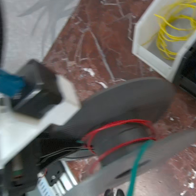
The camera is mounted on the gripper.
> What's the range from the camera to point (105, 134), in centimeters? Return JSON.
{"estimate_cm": 20.6}
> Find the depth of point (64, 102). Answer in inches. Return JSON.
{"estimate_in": 5.2}
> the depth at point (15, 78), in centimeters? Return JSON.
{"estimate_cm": 11.8}
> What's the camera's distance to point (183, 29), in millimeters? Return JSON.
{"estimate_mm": 355}
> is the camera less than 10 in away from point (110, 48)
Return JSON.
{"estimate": false}
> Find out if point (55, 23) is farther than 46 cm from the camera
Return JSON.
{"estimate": true}
